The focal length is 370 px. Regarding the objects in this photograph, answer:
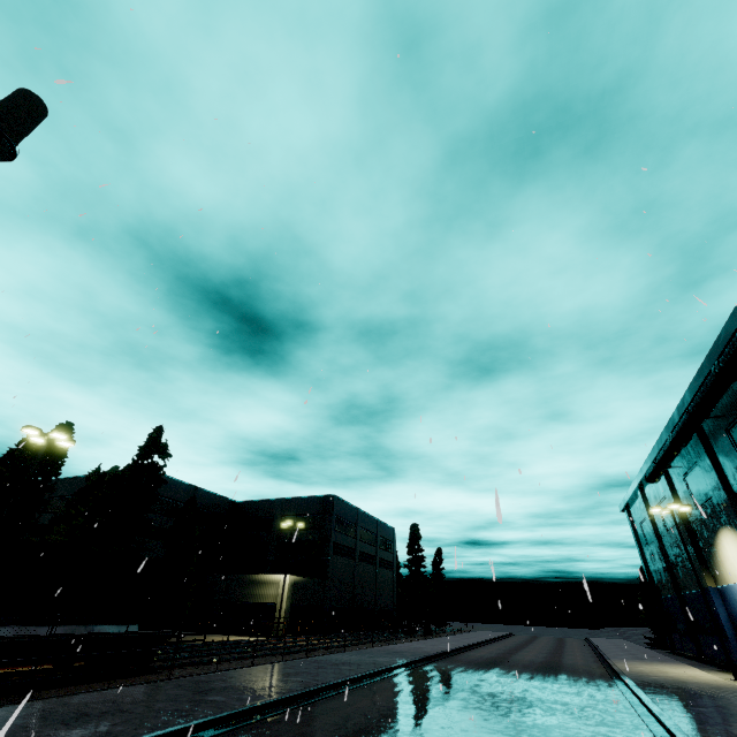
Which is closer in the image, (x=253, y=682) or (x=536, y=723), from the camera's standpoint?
(x=536, y=723)

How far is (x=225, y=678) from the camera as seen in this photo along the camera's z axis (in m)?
15.1

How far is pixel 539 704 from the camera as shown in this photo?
1445 centimetres

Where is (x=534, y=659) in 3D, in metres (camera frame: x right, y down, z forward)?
(13.26, 23.18, 29.38)

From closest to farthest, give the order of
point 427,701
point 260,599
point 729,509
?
point 427,701
point 729,509
point 260,599

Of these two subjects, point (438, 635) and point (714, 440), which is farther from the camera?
point (438, 635)

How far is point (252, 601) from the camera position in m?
37.7

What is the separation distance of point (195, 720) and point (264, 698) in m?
3.36

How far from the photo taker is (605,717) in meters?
12.9

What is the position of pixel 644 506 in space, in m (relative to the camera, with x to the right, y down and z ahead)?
(30.66, 15.30, 40.97)

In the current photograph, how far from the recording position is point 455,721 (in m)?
11.7

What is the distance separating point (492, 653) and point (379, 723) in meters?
27.6

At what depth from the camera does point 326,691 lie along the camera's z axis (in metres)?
14.6

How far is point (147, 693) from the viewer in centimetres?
1213

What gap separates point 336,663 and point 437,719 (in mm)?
10678

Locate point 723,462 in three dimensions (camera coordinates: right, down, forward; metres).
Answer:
(23.09, 6.10, 23.95)

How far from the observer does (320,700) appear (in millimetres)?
13484

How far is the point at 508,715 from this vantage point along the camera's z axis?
12.6 m

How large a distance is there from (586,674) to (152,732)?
2552 centimetres

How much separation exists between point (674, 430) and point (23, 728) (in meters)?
35.2

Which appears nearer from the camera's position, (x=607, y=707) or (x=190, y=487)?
(x=607, y=707)

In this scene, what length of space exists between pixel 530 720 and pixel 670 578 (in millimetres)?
36459

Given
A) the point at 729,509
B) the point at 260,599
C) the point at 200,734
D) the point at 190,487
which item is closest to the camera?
the point at 200,734
